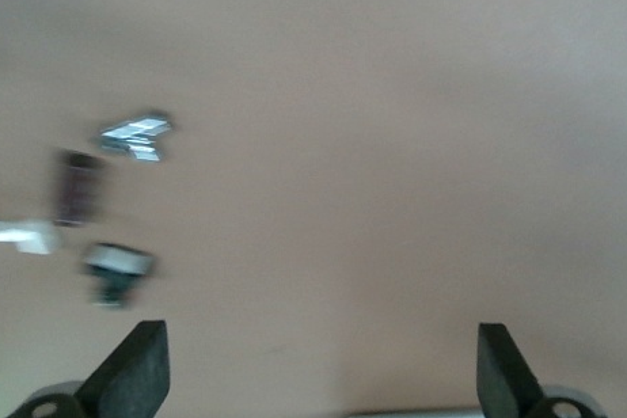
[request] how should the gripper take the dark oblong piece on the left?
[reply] Gently, across its narrow sides
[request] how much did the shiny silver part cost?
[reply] Can't tell its price from a photo.
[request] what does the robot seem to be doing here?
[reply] Looks like the open gripper is moving over a surface with a few small parts on it, maybe to pick one up, but the exact task isn't clear.
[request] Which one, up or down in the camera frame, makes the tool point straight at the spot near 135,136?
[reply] Up
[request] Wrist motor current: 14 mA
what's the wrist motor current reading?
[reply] The wrist motor current is 14 mA.
